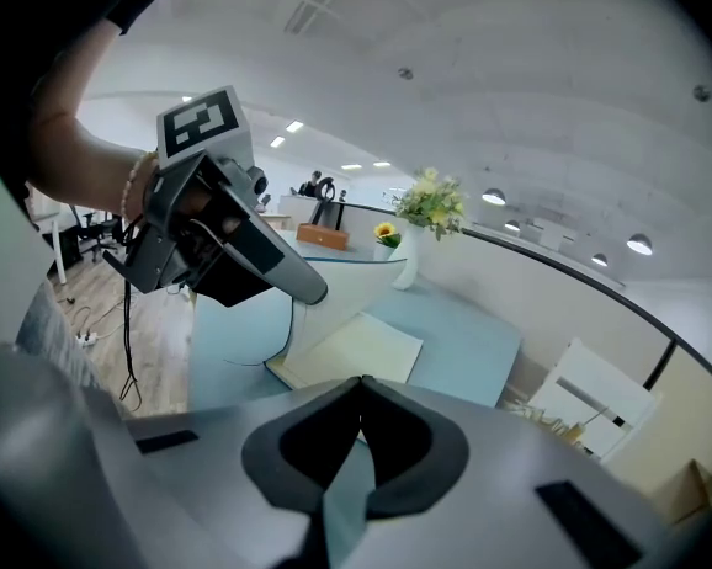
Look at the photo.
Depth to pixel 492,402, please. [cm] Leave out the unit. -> 20.8
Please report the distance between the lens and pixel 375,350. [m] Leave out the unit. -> 0.258
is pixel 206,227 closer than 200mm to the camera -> Yes.
